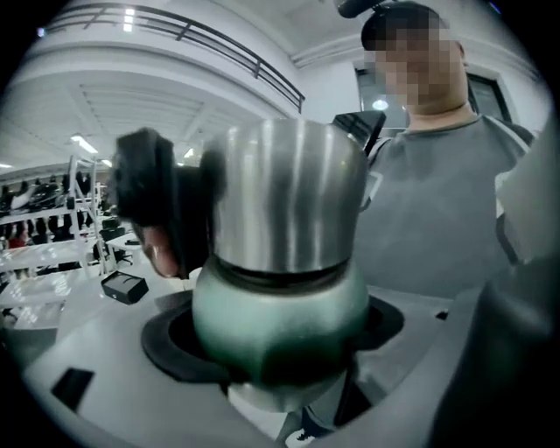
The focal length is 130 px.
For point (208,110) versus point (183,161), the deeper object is point (183,161).
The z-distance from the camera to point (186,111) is 5.1 ft.
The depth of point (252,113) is 4.9 ft.
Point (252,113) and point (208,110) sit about 2.1 ft from each other.
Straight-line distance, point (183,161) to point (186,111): 9.4 ft.
